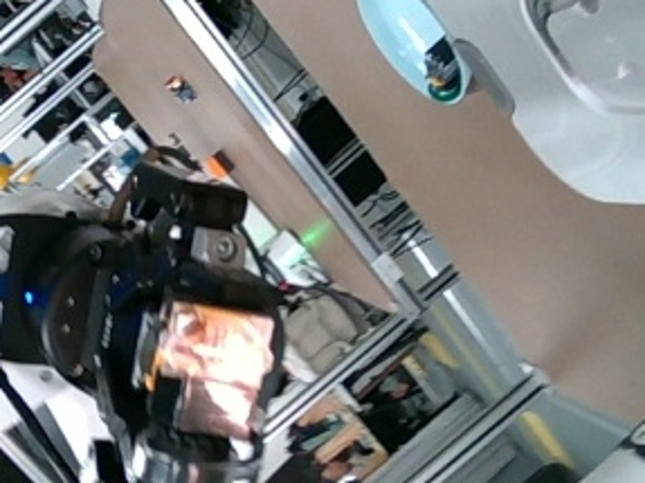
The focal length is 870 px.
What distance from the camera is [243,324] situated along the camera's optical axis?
34.4cm

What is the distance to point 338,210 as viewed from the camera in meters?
2.227

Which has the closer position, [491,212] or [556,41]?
[556,41]

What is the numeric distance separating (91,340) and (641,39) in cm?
31.7

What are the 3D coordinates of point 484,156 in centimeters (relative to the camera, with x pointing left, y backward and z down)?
(-20.4, -117.2, -10.7)

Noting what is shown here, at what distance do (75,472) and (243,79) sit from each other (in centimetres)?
182.7

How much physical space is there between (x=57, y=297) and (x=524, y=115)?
0.384 metres

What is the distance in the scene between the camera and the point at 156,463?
0.360 metres

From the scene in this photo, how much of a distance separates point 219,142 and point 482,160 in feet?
5.932

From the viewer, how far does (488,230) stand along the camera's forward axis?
135.1cm

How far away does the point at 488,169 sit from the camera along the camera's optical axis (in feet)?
3.894

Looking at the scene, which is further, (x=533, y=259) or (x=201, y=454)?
(x=533, y=259)

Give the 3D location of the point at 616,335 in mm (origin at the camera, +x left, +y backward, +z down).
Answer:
(-394, -1224, 131)

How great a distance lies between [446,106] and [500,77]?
21.51 inches

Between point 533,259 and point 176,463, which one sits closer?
point 176,463

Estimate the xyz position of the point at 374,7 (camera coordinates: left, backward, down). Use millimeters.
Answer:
(-58, -1092, -278)

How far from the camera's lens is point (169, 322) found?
33.6 cm

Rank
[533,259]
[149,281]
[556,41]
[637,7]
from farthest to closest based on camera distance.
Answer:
[533,259] → [556,41] → [637,7] → [149,281]

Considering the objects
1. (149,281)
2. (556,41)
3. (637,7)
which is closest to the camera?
(149,281)

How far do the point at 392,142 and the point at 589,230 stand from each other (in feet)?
1.447

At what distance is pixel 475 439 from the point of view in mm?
1740

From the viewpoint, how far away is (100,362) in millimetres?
356

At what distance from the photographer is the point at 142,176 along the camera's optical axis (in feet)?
1.278
